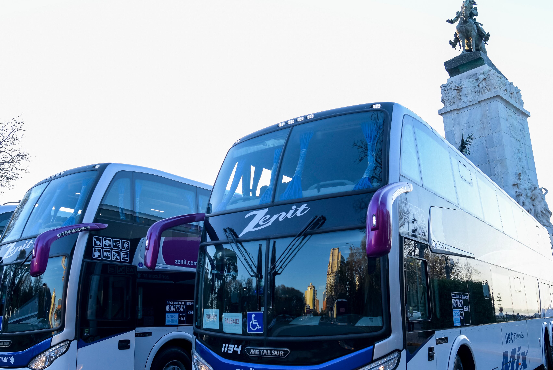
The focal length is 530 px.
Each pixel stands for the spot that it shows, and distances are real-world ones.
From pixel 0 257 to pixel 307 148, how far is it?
5.29 metres

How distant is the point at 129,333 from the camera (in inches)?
306

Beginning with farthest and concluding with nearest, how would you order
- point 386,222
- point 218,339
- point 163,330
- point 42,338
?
point 163,330 > point 42,338 > point 218,339 > point 386,222

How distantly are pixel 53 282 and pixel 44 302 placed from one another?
311 mm

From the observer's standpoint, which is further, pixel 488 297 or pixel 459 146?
pixel 459 146

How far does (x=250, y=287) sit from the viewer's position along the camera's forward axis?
5.58 meters

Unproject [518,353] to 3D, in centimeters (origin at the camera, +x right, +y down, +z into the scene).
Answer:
(412, 290, 936)

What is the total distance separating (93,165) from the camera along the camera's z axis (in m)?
8.25

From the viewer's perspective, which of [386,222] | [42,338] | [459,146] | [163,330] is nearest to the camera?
[386,222]

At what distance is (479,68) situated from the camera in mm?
26153

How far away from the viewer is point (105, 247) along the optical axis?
775 cm

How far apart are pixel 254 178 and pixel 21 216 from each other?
4494 mm

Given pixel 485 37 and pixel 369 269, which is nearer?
pixel 369 269

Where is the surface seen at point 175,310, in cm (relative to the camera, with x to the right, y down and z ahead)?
(-170, 211, 870)

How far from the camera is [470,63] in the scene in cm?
2691

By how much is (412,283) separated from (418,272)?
0.78ft

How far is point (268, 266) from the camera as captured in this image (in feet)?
18.2

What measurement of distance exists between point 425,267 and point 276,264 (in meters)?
1.63

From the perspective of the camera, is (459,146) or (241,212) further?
(459,146)

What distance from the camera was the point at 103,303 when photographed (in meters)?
7.51

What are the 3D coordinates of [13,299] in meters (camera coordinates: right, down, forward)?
(-3.85, 1.68, 7.36)

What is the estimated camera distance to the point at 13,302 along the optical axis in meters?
7.34

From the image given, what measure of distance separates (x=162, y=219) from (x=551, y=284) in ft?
36.9
